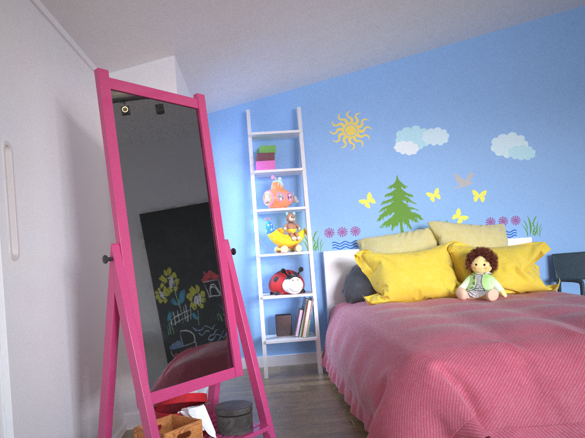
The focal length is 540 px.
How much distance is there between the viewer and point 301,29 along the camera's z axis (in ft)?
9.69

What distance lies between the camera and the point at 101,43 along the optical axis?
2.41 meters

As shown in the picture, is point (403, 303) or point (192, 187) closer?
point (192, 187)

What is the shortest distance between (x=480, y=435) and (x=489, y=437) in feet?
0.14

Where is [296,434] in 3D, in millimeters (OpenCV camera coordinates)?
(17, 969, 2393)

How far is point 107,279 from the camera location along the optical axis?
2.55 meters

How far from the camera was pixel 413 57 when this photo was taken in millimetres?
4116

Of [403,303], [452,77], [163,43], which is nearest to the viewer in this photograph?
[163,43]

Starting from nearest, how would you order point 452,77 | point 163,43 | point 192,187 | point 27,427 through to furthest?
point 27,427 < point 192,187 < point 163,43 < point 452,77

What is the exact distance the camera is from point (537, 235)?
410 centimetres

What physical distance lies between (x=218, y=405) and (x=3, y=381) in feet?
2.59

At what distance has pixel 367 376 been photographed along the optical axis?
88.1 inches

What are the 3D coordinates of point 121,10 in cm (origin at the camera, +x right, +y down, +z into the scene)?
(-67, -82, 219)

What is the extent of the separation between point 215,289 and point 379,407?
0.75m

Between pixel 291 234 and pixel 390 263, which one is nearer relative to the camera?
pixel 390 263

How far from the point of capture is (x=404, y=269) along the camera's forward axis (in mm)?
3331

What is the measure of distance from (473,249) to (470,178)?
984 millimetres

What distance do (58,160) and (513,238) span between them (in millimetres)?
3273

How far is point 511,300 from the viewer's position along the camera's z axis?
2.93m

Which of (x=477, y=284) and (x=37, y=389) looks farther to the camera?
(x=477, y=284)

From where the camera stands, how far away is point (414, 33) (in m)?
3.62

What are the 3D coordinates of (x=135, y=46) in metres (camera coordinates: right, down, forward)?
(-0.72, -0.79, 2.54)

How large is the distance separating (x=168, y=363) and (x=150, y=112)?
0.91 meters
